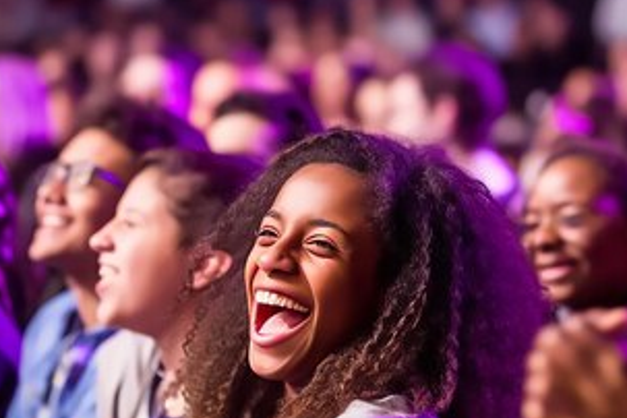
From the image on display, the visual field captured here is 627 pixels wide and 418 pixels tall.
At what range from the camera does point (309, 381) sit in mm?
2437

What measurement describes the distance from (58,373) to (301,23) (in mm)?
8952

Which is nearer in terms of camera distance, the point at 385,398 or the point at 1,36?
the point at 385,398

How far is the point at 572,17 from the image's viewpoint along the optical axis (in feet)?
36.4

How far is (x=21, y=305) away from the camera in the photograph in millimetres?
4114

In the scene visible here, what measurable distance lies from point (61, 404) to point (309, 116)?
146cm

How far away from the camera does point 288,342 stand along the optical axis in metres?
2.42

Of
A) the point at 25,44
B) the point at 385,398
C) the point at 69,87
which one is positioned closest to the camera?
the point at 385,398

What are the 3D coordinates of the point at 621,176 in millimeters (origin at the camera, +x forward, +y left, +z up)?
(3624, -652, 68)

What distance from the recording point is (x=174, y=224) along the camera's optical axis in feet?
10.5

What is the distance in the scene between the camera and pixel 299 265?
2423 millimetres

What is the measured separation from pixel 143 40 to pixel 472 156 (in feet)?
14.5

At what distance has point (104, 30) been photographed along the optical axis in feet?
38.4

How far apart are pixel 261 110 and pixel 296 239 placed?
215 centimetres

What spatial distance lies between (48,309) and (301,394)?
63.9 inches

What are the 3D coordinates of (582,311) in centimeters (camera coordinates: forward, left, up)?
(357, -56, -21)

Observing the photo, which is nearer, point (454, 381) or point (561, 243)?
point (454, 381)

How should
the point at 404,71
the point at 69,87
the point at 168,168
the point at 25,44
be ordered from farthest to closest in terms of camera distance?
the point at 25,44 → the point at 69,87 → the point at 404,71 → the point at 168,168

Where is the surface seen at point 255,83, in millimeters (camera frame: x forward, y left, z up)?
(5952, 199, 431)

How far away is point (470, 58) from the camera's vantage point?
21.9 feet

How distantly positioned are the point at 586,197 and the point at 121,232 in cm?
100

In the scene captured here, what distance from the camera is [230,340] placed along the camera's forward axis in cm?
263

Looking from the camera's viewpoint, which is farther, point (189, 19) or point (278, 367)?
point (189, 19)
